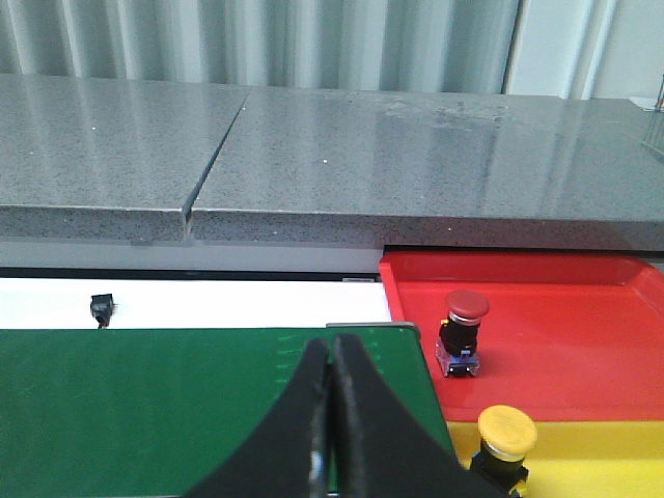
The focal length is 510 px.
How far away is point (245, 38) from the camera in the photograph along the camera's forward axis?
1097 mm

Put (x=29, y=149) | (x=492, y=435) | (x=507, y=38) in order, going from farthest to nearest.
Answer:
1. (x=507, y=38)
2. (x=29, y=149)
3. (x=492, y=435)

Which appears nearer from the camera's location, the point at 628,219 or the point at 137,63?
the point at 628,219

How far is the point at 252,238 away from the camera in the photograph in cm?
57.5

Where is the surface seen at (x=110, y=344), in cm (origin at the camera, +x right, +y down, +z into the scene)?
(-16.9, 8.3, 39.8)

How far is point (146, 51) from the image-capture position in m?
1.102

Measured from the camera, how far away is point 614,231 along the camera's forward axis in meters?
0.586

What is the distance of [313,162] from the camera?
27.61 inches

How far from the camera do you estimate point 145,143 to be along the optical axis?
28.83 inches

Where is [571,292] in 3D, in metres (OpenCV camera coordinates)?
(0.288, 0.065, 0.611)

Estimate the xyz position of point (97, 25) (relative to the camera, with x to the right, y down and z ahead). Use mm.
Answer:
(-486, -443, 1080)

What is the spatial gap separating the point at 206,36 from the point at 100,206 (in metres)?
0.662

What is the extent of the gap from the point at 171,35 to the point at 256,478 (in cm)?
117.5

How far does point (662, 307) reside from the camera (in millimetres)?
576

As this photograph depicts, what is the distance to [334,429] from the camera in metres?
0.093

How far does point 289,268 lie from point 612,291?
387 millimetres

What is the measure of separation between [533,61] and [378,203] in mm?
720

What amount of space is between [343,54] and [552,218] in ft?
2.304

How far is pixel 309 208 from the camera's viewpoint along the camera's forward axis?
57.2 centimetres

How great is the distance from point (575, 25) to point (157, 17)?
0.870 meters

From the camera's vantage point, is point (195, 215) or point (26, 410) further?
point (195, 215)

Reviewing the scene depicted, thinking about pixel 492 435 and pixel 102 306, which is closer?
pixel 492 435

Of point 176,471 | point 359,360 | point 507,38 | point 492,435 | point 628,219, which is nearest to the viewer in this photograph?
point 359,360
